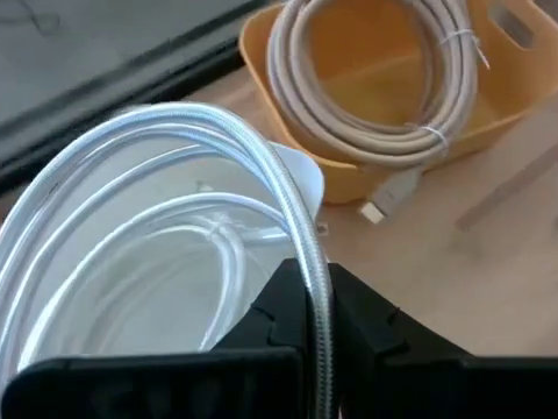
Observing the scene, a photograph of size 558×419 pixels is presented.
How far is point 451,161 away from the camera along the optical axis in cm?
31.4

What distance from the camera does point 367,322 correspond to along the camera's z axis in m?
0.069

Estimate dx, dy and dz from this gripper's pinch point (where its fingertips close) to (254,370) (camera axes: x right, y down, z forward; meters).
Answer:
(-0.014, -0.005, -0.074)

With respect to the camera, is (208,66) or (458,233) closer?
(458,233)

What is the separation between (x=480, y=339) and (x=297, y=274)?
21.4 cm

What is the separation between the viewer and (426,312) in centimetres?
25.9

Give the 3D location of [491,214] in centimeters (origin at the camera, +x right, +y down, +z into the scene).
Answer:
(16.6, 0.4, 29.1)

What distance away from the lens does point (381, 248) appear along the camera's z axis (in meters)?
0.281

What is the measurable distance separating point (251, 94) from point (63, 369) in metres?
0.333

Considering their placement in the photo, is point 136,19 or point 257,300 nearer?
point 257,300

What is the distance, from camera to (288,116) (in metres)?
0.251

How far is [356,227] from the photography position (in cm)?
28.9

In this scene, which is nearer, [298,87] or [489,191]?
[298,87]

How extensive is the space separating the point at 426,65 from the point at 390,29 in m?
0.066

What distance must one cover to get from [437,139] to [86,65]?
1675 millimetres

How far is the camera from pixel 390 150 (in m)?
0.235

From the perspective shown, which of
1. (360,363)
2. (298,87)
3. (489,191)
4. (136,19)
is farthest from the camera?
(136,19)

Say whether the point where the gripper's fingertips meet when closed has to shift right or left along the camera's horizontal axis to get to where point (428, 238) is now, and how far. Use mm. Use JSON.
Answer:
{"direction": "right", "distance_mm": 102}

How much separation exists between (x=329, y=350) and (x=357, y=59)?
0.318 meters

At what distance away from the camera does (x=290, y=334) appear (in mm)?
65

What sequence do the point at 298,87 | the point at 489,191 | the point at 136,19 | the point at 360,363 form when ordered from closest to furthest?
the point at 360,363, the point at 298,87, the point at 489,191, the point at 136,19

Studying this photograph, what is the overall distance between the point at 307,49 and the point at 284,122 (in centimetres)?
5.5

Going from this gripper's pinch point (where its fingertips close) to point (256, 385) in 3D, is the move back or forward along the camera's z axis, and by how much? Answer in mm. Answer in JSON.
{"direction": "back", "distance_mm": 74}

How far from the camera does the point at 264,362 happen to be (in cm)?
3.5

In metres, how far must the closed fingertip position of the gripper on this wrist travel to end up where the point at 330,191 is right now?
0.172

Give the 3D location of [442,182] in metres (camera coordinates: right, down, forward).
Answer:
(0.134, -0.022, 0.305)

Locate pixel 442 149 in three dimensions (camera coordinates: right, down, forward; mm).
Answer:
(107, -39, 246)
